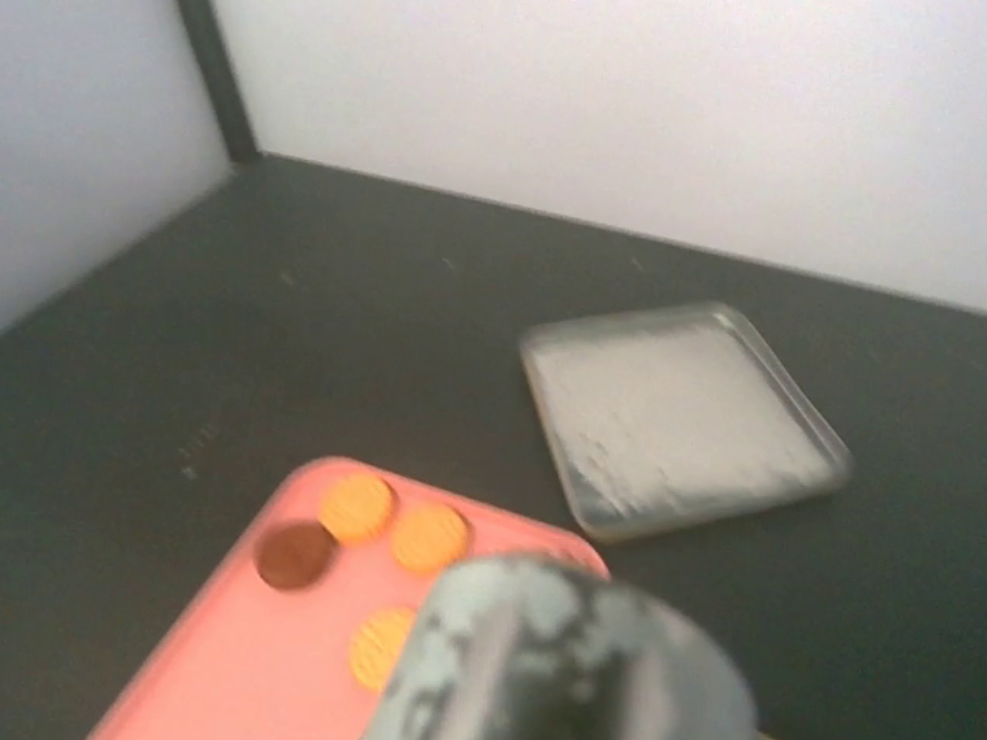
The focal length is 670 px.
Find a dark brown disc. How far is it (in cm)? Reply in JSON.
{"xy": [297, 546], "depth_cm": 40.4}
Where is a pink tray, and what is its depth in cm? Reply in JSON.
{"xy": [242, 681], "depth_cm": 36.3}
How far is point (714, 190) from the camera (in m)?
0.62
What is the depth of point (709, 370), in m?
0.51
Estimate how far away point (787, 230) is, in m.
0.61
